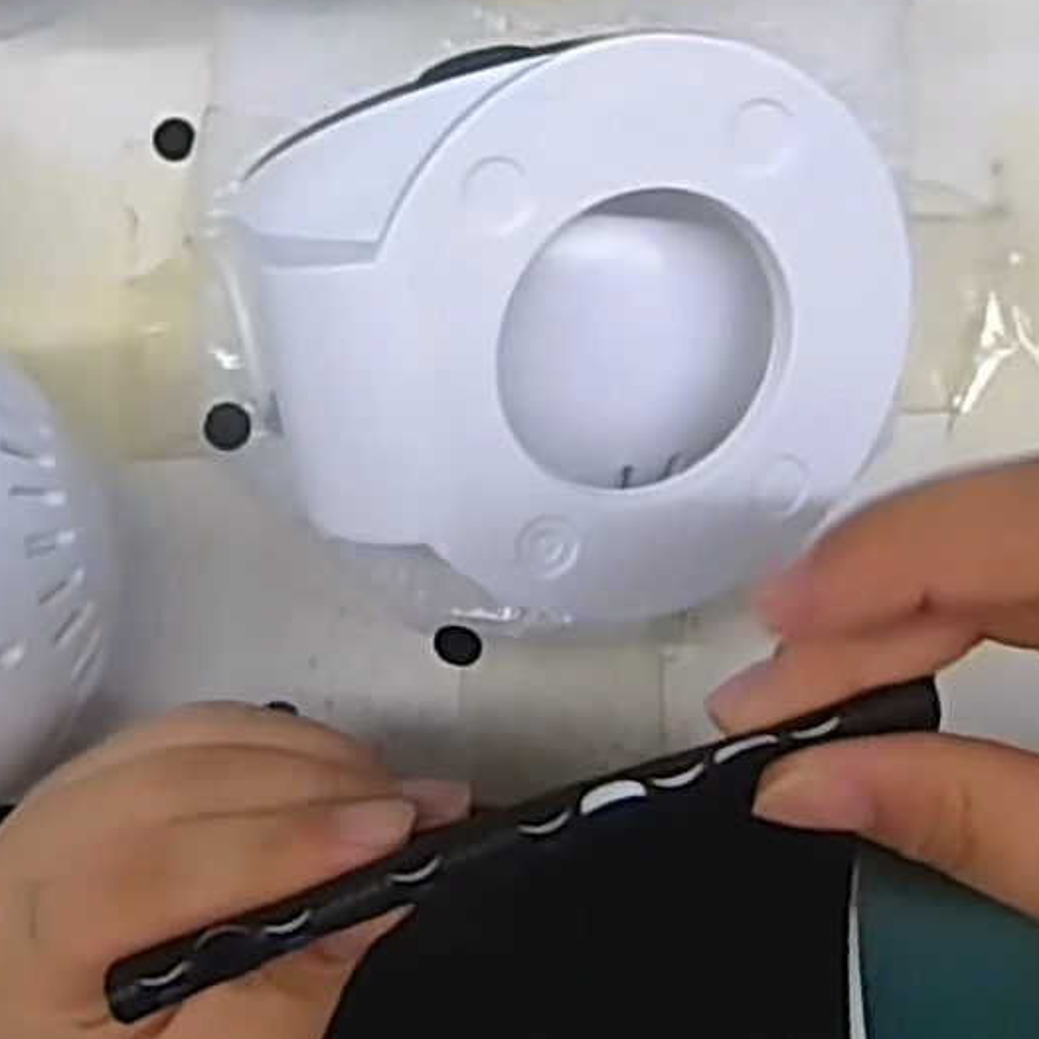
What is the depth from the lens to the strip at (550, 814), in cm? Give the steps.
Opposite edges: (105, 992), (933, 683)
Physical span across the line of sight ~ 12.3 cm
Span in the image = sqrt((933 - 105)**2 + (992 - 683)**2) = 884 px
Focal length ~ 1380 px
Distance = focal length * physical span / span in the image = 1380 * 12.3 / 884 = 19.2 cm
